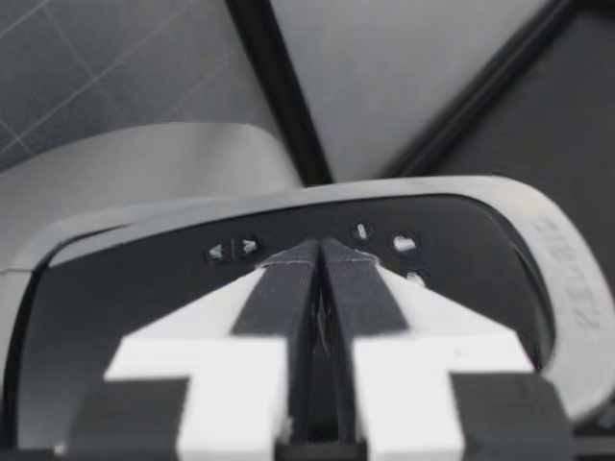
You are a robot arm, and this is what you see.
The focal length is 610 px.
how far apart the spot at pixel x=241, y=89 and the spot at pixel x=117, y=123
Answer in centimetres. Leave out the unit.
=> 8.8
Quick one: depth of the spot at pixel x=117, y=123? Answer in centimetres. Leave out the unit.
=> 35.0
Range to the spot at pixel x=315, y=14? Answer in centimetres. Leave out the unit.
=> 40.4
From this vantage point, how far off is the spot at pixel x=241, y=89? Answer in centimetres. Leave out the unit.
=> 40.3
